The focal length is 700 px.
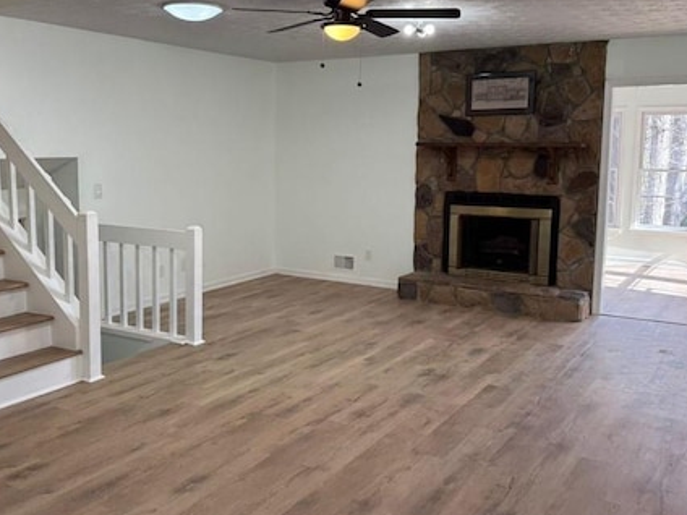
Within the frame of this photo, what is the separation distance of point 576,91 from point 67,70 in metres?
4.32

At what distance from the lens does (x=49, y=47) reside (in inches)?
204

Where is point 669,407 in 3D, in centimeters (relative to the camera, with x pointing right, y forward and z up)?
(187, 420, -86)

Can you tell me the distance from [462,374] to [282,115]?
4196 millimetres

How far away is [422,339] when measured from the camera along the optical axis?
18.0ft

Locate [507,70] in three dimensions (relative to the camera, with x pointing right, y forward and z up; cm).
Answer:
(151, 647, 172)

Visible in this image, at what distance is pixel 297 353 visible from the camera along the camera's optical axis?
5022 mm

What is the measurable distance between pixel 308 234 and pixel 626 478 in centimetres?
501

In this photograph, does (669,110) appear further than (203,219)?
Yes

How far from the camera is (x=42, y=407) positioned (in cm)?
386

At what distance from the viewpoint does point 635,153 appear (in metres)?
9.69

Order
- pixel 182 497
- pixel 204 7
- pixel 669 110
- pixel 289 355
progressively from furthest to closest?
pixel 669 110, pixel 289 355, pixel 204 7, pixel 182 497

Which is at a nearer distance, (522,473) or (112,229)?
(522,473)

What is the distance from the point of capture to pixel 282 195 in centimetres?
795

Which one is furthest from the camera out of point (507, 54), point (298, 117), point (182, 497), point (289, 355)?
point (298, 117)

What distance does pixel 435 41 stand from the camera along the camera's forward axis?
6.06m

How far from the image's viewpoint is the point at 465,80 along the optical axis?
6.69 metres

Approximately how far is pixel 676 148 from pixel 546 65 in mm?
4059

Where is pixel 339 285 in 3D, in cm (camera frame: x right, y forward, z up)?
(-5, 748, -30)

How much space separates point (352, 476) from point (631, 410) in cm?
184

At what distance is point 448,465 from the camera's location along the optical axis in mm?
3358

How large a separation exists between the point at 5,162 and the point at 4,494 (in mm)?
3076

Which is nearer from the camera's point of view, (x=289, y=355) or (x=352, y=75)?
(x=289, y=355)
